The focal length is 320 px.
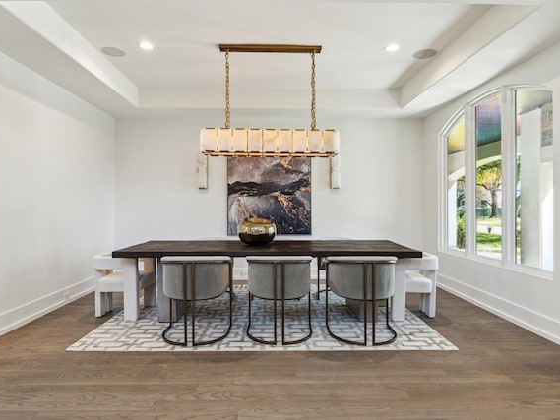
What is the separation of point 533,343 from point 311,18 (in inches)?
137

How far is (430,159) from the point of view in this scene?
520 cm

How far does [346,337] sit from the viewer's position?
9.62 feet

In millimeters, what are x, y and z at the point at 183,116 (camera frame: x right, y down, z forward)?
(-1561, -1508, 5107)

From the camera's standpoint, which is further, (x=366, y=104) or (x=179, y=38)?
(x=366, y=104)

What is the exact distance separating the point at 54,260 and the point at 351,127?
4.63 m

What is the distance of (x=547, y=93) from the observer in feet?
10.5

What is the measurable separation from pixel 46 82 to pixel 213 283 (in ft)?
10.0

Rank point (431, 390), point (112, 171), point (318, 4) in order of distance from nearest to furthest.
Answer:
1. point (431, 390)
2. point (318, 4)
3. point (112, 171)

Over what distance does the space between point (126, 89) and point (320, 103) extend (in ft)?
8.80

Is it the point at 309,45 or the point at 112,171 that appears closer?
the point at 309,45

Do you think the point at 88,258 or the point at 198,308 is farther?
the point at 88,258

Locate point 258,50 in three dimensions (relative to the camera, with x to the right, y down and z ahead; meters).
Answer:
(-0.23, -1.69, 3.38)

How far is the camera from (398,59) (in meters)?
3.76

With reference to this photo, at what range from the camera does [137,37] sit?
3166 millimetres

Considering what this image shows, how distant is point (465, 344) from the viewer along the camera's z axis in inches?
111

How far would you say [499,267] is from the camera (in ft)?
12.0

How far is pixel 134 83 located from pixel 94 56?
99 cm

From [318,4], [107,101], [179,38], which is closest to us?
[318,4]

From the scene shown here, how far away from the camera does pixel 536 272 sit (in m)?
3.24

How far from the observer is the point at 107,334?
2926mm

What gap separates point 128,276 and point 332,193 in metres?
3.34

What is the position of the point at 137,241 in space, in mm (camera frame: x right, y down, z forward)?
(-2385, 525, 5255)
